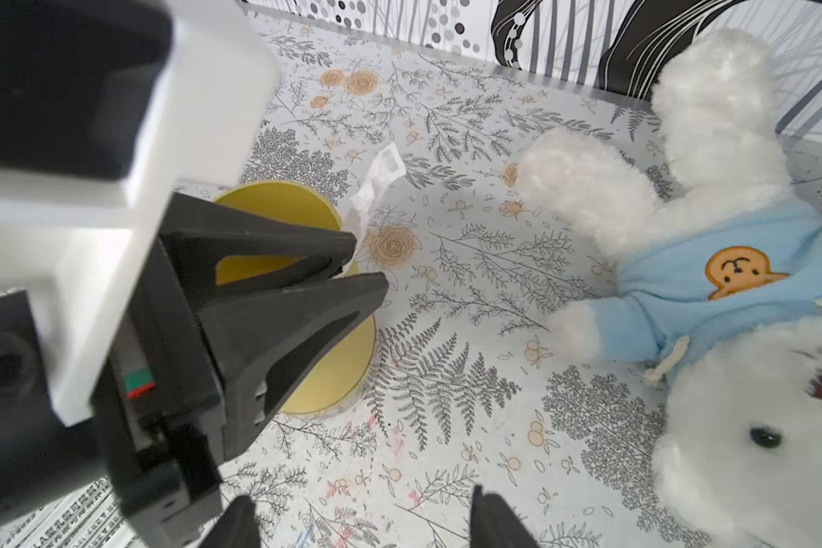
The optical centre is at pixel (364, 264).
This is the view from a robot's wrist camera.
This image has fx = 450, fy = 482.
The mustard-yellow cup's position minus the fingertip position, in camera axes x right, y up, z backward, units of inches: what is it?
-1.7, 3.5, -7.5
